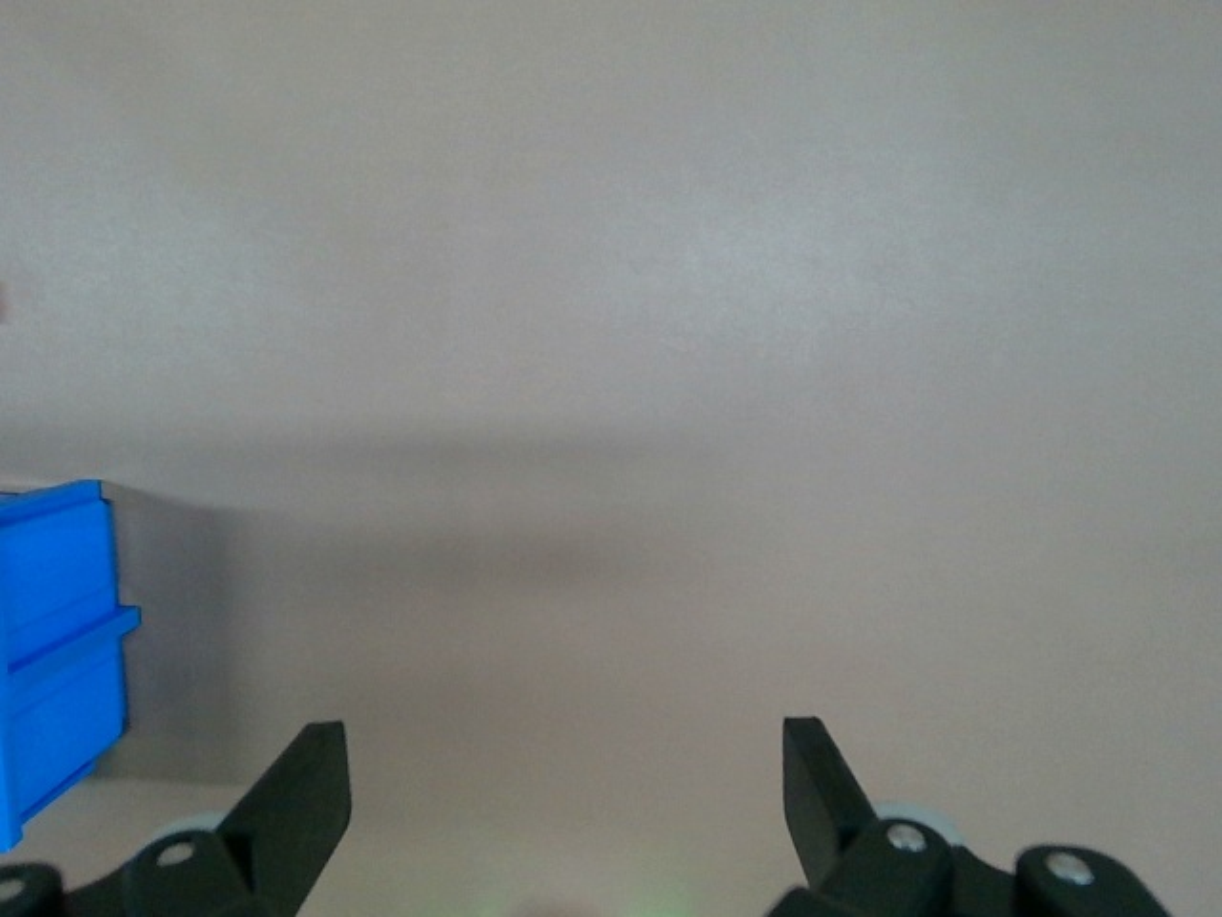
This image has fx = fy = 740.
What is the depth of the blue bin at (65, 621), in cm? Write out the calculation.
True size ~ 25.0 cm
Edges: (69, 484), (69, 786)
Size in the image = 786 - 484 = 302 px
Depth = focal length * true size / size in the image = 740 * 25.0 / 302 = 61.3 cm
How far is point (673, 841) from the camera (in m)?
0.677
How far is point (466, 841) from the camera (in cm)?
68.6
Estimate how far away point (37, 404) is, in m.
0.632
